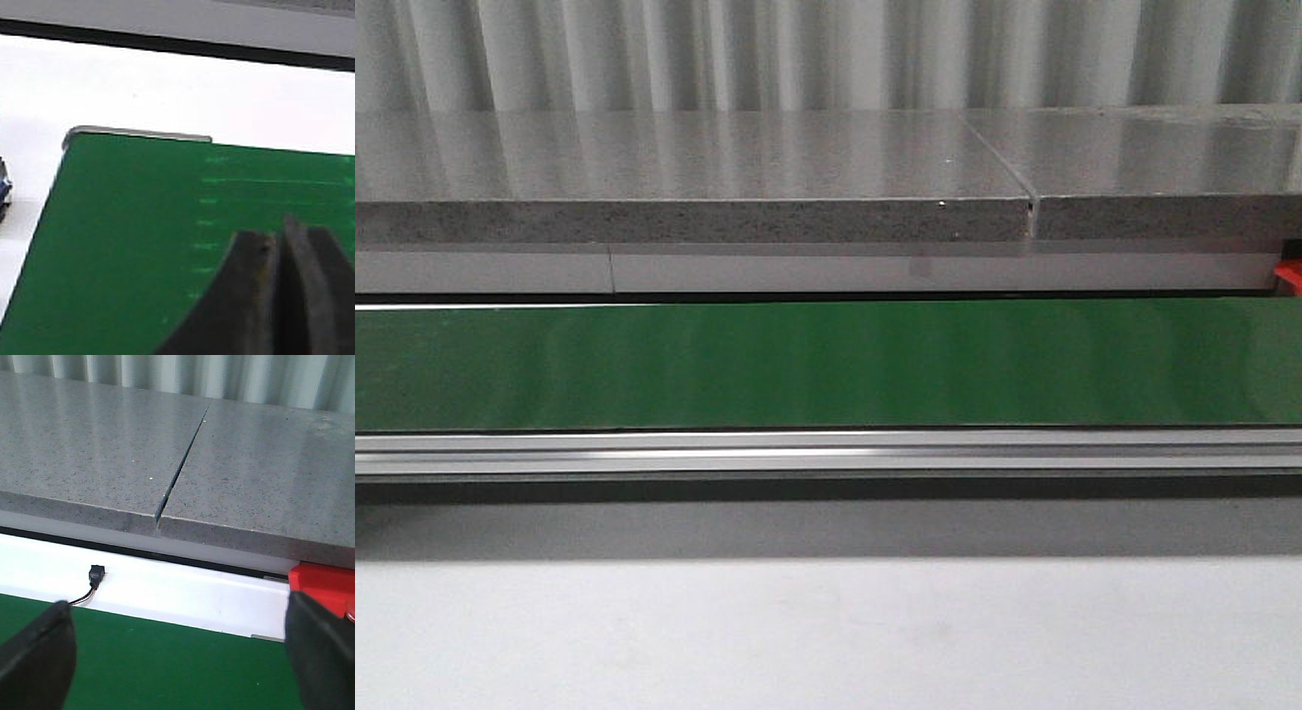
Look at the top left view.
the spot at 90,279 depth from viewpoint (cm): 33.6
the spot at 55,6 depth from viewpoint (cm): 59.0
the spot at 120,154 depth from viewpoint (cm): 39.6
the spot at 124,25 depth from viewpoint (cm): 59.3
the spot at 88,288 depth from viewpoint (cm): 33.2
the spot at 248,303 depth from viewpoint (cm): 9.3
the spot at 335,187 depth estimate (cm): 38.0
